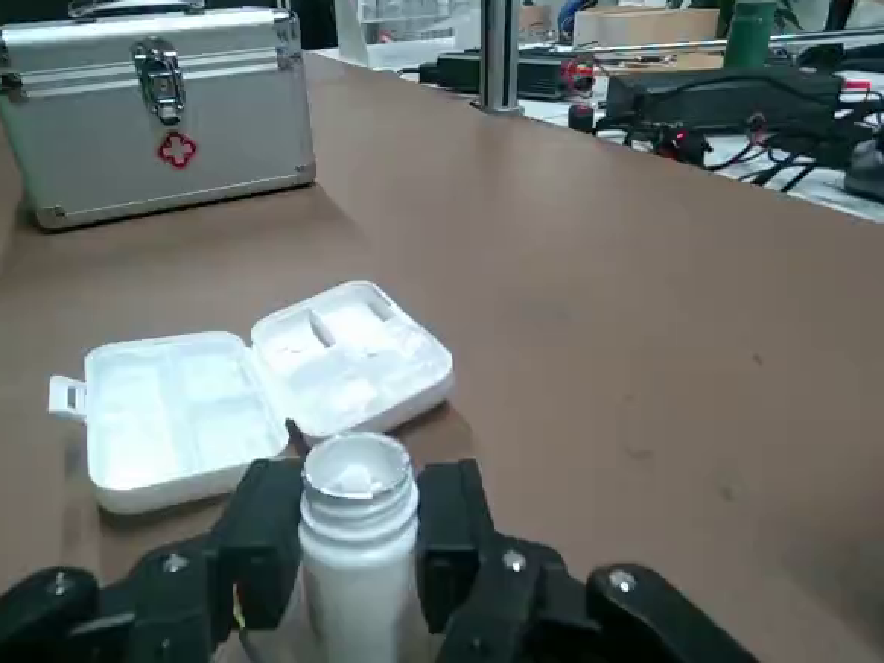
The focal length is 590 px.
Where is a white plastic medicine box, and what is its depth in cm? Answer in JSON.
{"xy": [178, 411], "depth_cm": 25.9}
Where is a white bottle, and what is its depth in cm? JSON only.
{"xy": [358, 526], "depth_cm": 12.0}
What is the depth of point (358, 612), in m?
0.12
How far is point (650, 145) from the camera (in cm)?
66.7
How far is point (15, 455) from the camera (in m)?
0.26
